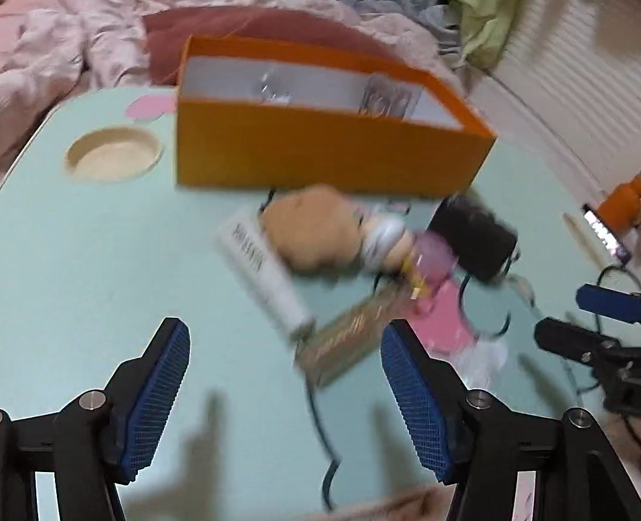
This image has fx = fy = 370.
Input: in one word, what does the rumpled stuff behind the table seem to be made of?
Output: fabric
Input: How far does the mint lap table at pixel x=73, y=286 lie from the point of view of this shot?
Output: ~16.2 centimeters
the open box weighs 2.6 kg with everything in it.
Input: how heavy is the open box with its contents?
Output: 2.6 kg
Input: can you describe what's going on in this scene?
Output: a robot gripper is reaching toward a cluster of small items on a table, with an open box behind them and rumpled bedding in the background. a second gripper is partly visible on the right, near a lit screen.
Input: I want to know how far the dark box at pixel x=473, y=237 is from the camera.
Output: ~22.7 centimeters
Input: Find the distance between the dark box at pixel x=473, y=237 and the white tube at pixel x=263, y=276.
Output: ~13.6 centimeters
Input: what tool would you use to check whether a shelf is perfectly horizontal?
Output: a spirit level
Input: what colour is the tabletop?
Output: it's a pale minty blue.
